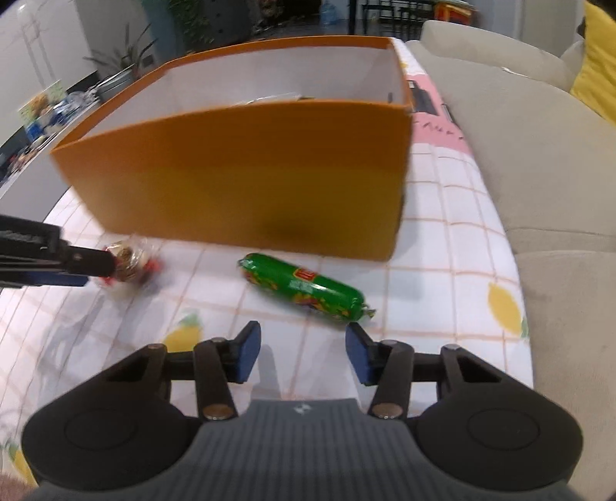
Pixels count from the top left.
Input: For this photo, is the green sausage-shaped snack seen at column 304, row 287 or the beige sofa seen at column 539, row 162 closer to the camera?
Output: It looks like the green sausage-shaped snack is nearer.
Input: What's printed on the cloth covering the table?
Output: Grid lines with yellow lemon-like fruit
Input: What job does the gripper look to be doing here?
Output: Probably picking up the small packaged items
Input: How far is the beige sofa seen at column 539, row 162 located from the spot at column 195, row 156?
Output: Around 403 mm, point to point.
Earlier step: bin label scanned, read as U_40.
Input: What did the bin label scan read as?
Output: U_40
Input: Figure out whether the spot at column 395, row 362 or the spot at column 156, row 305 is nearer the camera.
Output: The closer one is the spot at column 395, row 362.
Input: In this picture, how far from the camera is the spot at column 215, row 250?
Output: I'd say 227 mm.
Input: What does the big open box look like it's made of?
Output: It looks like cardboard.
